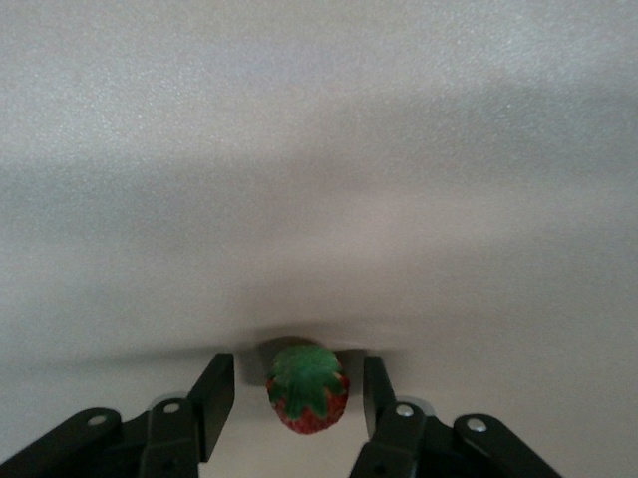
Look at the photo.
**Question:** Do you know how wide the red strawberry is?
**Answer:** Approximately 2.8 cm

